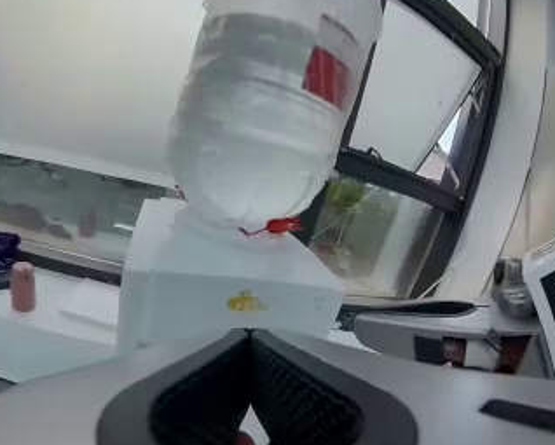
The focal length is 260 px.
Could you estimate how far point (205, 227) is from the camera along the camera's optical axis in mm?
369

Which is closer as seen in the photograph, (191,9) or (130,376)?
(130,376)

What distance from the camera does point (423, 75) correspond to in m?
1.05

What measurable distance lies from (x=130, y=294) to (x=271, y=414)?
0.720 feet

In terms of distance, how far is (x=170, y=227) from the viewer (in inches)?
14.21

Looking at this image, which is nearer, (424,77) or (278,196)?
(278,196)

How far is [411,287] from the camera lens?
145.3cm

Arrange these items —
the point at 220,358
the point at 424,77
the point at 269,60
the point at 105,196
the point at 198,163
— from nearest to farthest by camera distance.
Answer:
the point at 220,358
the point at 269,60
the point at 198,163
the point at 105,196
the point at 424,77

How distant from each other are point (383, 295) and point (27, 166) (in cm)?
178.9

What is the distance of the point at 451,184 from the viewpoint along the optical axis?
1.30 m

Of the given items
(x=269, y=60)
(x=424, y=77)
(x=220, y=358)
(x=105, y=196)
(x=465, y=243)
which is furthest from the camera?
(x=465, y=243)

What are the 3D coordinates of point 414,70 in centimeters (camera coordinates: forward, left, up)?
(102.6, -63.9, 67.9)

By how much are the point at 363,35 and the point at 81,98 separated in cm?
86.1

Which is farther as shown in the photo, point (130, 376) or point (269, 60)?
point (269, 60)

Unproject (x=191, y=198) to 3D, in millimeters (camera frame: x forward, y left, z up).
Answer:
(338, 115, 32)

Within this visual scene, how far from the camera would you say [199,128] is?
288 mm

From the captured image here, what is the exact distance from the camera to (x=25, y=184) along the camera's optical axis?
0.72m

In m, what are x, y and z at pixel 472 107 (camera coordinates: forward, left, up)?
(1.207, -1.089, 0.611)

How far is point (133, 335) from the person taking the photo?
0.27m

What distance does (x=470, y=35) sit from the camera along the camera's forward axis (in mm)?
967

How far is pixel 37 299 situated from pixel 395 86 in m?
1.57

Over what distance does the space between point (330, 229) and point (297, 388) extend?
1.18 metres

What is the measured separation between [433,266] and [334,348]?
1525 millimetres
